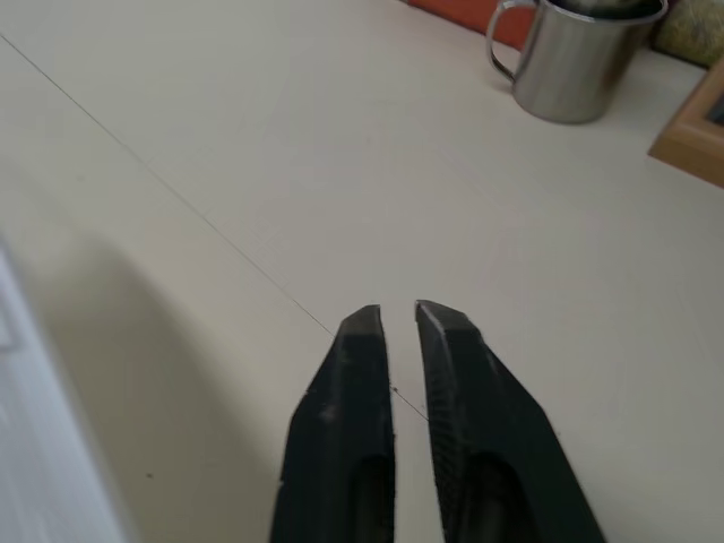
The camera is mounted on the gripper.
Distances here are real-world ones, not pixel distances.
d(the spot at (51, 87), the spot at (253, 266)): 24.2cm.
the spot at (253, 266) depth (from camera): 23.1cm.
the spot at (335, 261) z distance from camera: 23.5cm.
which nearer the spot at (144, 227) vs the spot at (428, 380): The spot at (428, 380).
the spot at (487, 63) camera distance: 36.2cm.
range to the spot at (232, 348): 20.2cm.
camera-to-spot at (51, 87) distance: 32.9cm.
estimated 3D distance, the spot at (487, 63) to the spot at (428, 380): 35.0cm.
